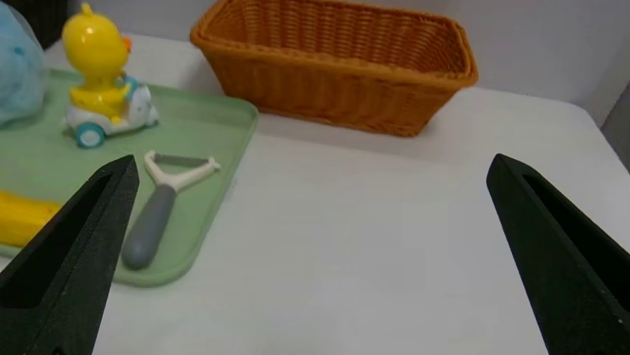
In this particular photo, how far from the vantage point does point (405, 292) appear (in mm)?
341

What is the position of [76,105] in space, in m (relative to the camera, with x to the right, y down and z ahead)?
(-0.220, -0.066, 0.402)

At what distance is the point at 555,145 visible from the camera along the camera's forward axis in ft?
1.756

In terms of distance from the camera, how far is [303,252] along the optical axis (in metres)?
0.359

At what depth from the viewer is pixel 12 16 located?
1.379 feet

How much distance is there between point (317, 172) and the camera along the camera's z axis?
0.442 meters

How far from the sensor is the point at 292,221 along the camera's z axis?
38.5 centimetres

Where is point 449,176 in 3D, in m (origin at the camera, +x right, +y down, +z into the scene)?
(0.131, 0.000, 0.463)

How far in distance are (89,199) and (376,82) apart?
15.02 inches

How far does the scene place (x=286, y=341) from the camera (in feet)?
0.969

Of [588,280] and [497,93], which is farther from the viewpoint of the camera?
[497,93]

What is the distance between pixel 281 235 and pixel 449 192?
0.173 m

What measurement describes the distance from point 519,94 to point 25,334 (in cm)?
66.3

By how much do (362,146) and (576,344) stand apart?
0.407m

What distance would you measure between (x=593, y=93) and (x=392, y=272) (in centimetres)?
44.7

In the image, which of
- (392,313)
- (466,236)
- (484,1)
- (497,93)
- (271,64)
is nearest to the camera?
(392,313)

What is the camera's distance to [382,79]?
44.0 centimetres

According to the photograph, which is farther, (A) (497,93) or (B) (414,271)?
(A) (497,93)

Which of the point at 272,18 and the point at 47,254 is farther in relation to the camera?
the point at 272,18

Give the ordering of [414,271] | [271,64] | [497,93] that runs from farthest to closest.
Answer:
1. [497,93]
2. [271,64]
3. [414,271]

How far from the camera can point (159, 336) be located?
11.19 inches

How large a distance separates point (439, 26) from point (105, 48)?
0.389 metres

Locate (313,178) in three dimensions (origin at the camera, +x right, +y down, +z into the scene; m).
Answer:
(-0.002, 0.001, 0.433)
